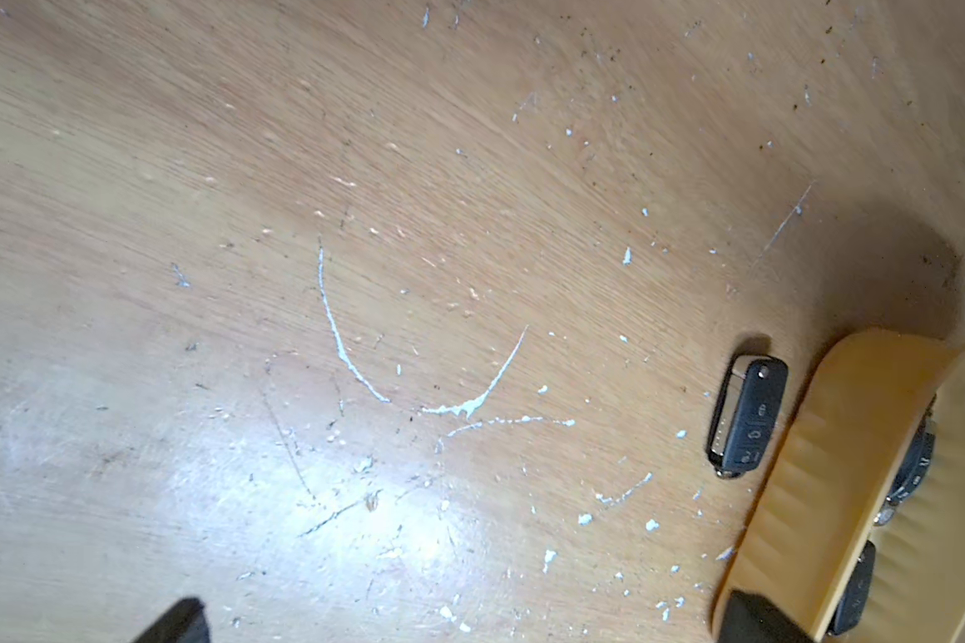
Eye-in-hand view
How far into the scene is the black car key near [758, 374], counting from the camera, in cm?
roughly 30.2 cm
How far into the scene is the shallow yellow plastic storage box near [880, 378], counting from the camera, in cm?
roughly 31.3 cm
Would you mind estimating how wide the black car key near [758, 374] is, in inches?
roughly 1.4 in
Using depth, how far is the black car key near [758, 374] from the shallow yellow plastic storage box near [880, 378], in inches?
roughly 3.0 in
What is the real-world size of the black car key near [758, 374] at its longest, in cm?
roughly 6.8 cm
